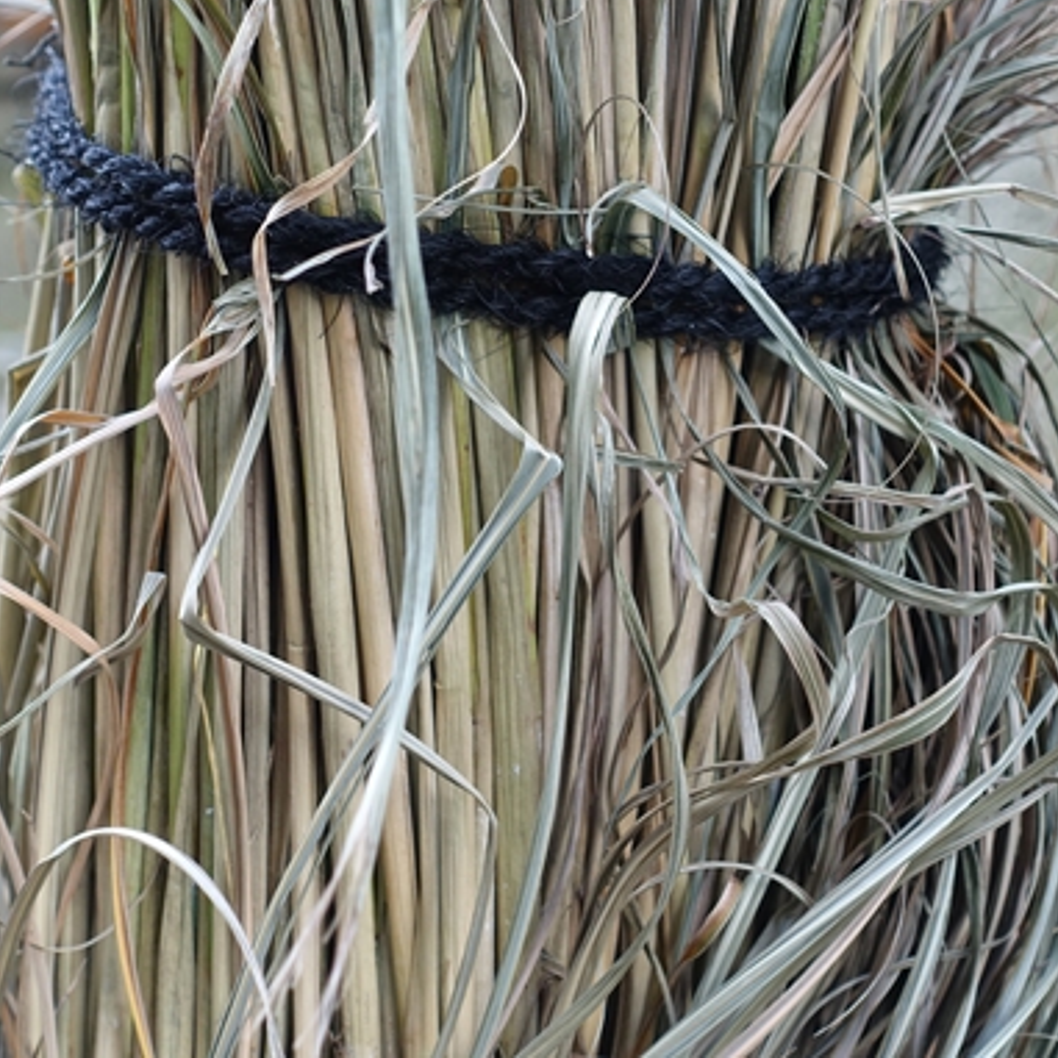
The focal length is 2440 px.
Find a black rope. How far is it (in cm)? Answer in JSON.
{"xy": [459, 259], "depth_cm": 60.1}
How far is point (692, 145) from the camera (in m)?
0.629
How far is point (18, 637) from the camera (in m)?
0.691
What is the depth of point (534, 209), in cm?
60.2
